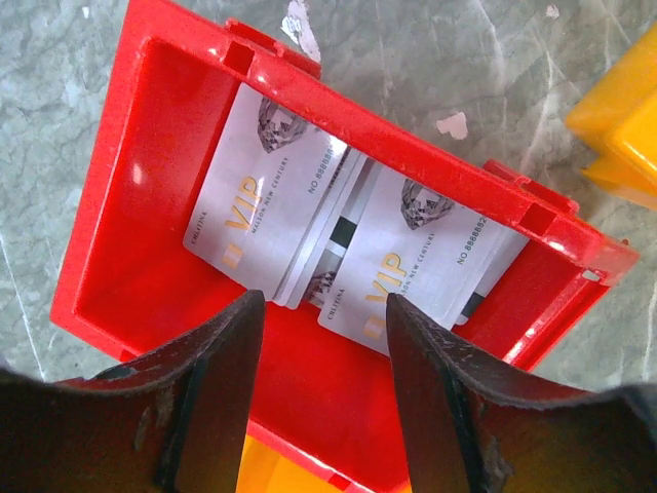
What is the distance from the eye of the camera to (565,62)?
6.19 inches

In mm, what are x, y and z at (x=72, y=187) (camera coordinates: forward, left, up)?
(221, 142, 34)

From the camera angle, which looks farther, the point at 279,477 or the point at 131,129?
the point at 279,477

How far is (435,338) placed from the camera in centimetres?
10.0

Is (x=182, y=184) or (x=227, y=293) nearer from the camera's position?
(x=182, y=184)

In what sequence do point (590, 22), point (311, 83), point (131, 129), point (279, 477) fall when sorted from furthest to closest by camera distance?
point (279, 477) → point (590, 22) → point (131, 129) → point (311, 83)

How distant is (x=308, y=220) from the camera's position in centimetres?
18.2

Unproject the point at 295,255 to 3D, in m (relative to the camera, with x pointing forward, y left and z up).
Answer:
(0.189, 0.015, -0.003)

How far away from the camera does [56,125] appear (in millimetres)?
211

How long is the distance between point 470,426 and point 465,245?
12.1 cm

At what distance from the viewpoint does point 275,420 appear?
0.15 m

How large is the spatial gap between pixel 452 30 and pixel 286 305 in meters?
0.14

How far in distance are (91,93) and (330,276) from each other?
0.499ft

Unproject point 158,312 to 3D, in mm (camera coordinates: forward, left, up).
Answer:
(165, 70, -26)

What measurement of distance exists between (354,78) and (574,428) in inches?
6.47

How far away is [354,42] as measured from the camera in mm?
171

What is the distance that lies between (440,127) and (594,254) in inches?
3.57

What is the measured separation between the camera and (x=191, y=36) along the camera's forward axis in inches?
4.22

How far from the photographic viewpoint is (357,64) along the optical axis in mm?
173

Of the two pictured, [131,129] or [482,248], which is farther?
[482,248]

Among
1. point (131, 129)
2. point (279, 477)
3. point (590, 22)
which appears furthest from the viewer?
point (279, 477)

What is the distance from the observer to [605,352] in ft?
0.63

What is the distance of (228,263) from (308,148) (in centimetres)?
6.9
